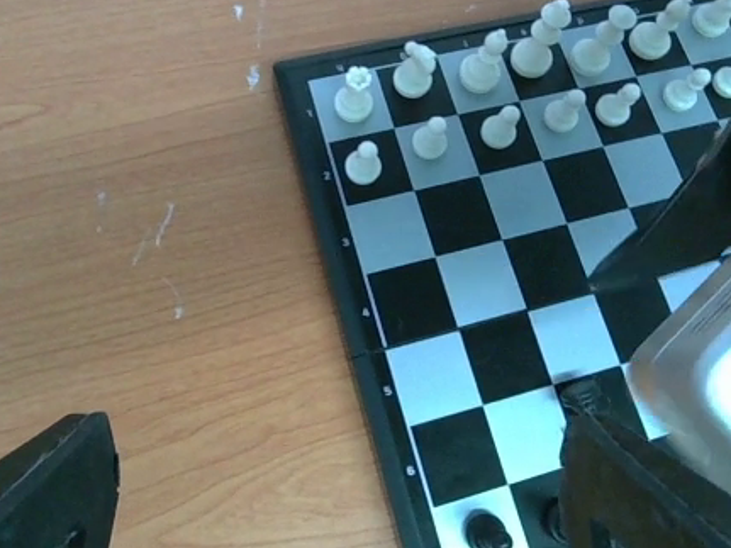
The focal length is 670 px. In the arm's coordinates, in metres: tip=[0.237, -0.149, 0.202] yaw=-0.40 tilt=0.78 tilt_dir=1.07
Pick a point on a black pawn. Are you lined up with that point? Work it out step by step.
Black pawn: pixel (489, 542)
Where the gripper would land if it went straight down: (296, 451)
Offset right in the image ~ 0.073 m
Offset up in the image ~ -0.033 m
Image right, in the arm's axes = (cos(yaw), sin(yaw)) = (cos(-0.40), sin(-0.40)) = (0.921, -0.389)
Image up, in the arm's axes = (-sin(yaw), cos(yaw)) = (0.389, 0.921)
Move = offset right * image right + offset up * image up = 0.073 * (0.921, -0.389) + (-0.033) * (0.389, 0.921) = (0.054, -0.059) m
Goal = tip + move = (0.237, -0.149) + (0.054, -0.059) = (0.291, -0.208) m
Length of the move = sqrt(0.054**2 + (-0.059)**2) = 0.080 m
Lined up (within 0.02 m)? 0.080 >= 0.02, so no
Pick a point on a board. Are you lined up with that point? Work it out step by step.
Board: pixel (460, 258)
Where the gripper would land if it went straight down: (296, 451)
Offset right in the image ~ 0.069 m
Offset up in the image ~ 0.079 m
Image right, in the arm's axes = (cos(yaw), sin(yaw)) = (cos(-0.40), sin(-0.40)) = (0.921, -0.389)
Image up, in the arm's axes = (-sin(yaw), cos(yaw)) = (0.389, 0.921)
Move = offset right * image right + offset up * image up = 0.069 * (0.921, -0.389) + 0.079 * (0.389, 0.921) = (0.094, 0.046) m
Goal = tip + move = (0.237, -0.149) + (0.094, 0.046) = (0.331, -0.103) m
Length of the move = sqrt(0.094**2 + 0.046**2) = 0.105 m
Lined up (within 0.02 m)? 0.105 >= 0.02, so no
